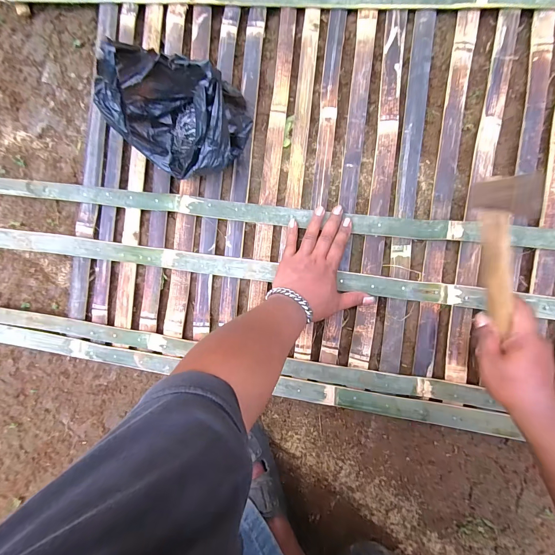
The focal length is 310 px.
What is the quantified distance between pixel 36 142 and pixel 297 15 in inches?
20.64

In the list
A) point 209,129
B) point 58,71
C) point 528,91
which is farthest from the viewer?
point 58,71

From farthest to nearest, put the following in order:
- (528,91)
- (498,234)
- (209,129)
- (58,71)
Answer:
(58,71) > (528,91) > (209,129) > (498,234)

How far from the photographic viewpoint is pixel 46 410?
1.929ft

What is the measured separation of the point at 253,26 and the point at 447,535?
867mm

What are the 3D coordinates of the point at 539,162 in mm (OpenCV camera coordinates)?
(390, -171, 462)

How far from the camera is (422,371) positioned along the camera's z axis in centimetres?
47.9

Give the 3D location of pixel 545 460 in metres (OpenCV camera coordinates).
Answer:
(0.274, 0.187, 0.318)

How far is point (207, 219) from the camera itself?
51.9cm

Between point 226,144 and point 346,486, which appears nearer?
point 226,144

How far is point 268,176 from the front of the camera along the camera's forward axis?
19.87 inches

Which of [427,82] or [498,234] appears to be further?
[427,82]

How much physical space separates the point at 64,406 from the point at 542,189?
88.1 cm

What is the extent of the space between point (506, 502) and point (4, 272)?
3.116 ft

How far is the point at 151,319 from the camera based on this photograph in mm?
538

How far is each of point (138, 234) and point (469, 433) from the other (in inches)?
24.74

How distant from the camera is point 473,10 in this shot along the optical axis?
465 millimetres

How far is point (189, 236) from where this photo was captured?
52.9cm

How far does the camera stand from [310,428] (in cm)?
51.2

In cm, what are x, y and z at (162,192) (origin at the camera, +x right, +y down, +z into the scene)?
(-19.5, -14.5, 52.9)

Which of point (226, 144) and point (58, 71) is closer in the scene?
point (226, 144)

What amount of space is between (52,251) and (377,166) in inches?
22.67

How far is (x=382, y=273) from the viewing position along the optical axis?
48.9 cm
